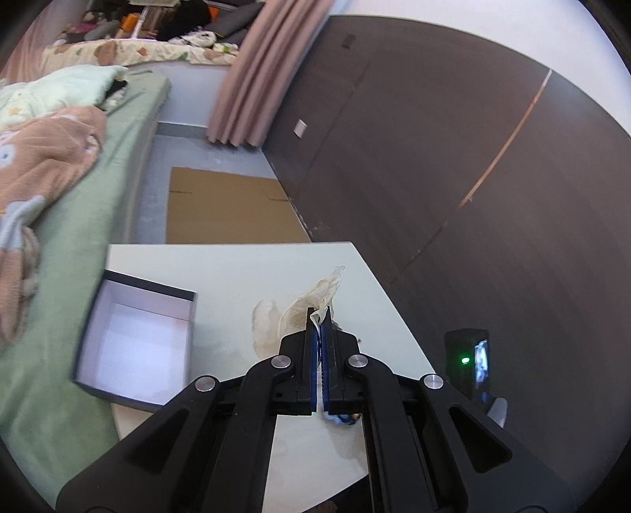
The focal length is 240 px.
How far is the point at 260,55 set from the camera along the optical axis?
108.4 cm

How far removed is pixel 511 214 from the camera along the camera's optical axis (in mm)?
507

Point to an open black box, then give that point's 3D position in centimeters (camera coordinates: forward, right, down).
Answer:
(133, 339), at (19.0, -19.2, 9.1)

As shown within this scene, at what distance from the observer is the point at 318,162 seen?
1192mm

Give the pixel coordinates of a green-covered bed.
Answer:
(98, 205)

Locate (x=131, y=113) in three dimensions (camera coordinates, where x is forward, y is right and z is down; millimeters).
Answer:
(502, -586, -444)

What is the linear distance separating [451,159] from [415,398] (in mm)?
792

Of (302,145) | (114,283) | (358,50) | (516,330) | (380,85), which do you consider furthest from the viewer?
(302,145)

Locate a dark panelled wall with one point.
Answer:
(434,157)

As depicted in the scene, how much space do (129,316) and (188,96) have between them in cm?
163.5

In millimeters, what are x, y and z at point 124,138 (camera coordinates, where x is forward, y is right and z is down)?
(413, -480, -286)

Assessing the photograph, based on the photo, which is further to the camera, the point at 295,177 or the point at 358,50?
the point at 295,177

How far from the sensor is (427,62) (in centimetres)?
65.1

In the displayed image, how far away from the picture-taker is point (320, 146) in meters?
1.172

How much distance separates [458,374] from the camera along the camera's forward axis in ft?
0.521

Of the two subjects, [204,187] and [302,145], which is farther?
[302,145]

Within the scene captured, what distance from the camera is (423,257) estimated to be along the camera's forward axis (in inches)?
29.51

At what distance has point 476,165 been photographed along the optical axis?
0.581 m

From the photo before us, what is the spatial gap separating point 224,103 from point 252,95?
0.607 feet

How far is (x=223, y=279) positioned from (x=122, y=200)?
29.0cm
